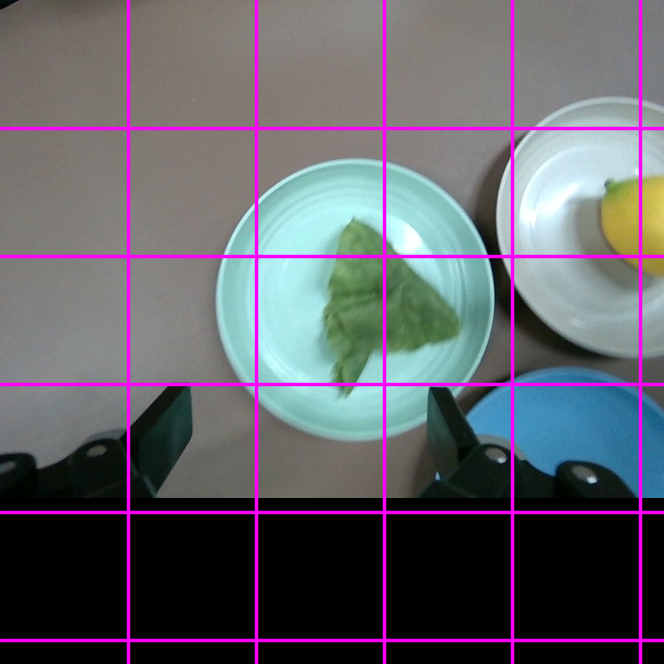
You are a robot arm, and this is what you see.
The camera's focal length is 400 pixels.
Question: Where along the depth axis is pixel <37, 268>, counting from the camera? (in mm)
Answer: 305

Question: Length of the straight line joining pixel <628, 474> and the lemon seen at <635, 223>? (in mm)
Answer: 188

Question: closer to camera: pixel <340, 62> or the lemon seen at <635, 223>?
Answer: lemon seen at <635, 223>

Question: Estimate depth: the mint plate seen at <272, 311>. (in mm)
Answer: 299

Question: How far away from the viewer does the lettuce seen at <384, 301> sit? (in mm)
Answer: 291

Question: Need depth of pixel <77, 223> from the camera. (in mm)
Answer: 310

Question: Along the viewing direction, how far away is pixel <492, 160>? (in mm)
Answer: 328

